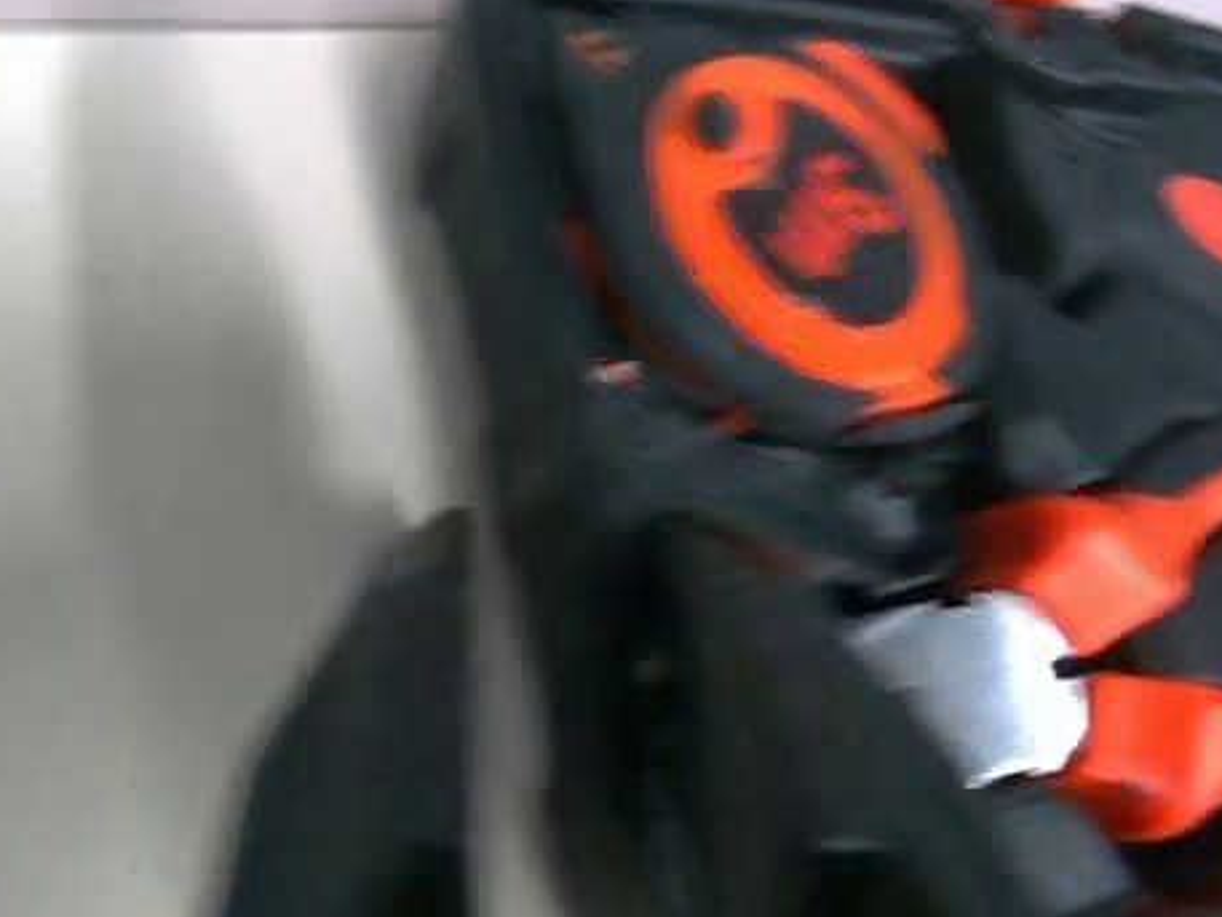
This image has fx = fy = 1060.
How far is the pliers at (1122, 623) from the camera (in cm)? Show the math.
True size ~ 3.9 cm
Endpoints: (1083, 492), (1186, 833)
Size in pixels = sqrt((1186 - 1083)**2 + (833 - 492)**2) = 356 px
Distance = focal length * true size / size in pixels = 1060 * 3.9 / 356 = 11.6 cm
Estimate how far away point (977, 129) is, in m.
0.14
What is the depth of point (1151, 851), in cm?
11.5
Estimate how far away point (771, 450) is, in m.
0.11
